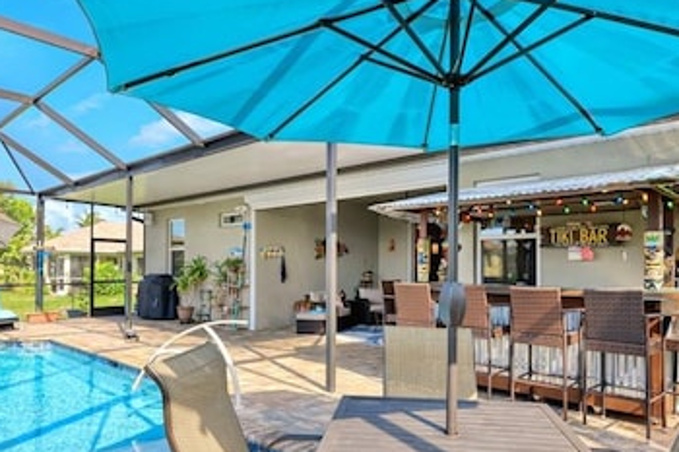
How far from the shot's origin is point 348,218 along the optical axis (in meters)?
12.3

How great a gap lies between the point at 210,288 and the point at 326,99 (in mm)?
10725

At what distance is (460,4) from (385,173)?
21.9 feet

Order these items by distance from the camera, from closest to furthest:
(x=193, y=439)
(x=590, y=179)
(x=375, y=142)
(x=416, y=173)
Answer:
1. (x=193, y=439)
2. (x=375, y=142)
3. (x=590, y=179)
4. (x=416, y=173)

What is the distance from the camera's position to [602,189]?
208 inches

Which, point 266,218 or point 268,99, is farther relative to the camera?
point 266,218

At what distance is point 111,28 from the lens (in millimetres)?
2049

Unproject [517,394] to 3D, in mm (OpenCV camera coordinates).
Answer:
(2030, 1942, 5607)

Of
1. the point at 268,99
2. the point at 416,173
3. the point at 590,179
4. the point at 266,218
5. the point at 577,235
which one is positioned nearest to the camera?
the point at 268,99

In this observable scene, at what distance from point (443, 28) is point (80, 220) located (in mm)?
18373

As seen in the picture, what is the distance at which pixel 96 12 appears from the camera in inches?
76.9

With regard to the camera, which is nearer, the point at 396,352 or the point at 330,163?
the point at 396,352

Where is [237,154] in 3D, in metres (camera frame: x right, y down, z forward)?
(-1.70, -1.17, 8.62)

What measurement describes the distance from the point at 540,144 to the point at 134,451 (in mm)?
6122

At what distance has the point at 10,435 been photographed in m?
5.32

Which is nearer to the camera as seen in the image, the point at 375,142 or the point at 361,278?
the point at 375,142

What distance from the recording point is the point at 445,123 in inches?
130

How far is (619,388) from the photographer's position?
4953 mm

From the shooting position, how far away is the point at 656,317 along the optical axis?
4.42m

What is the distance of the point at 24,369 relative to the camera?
8484 mm

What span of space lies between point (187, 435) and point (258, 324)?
9495 mm

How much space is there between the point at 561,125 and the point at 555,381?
10.7 ft

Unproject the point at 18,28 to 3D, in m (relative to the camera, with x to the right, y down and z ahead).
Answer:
(-3.71, -2.26, 6.08)
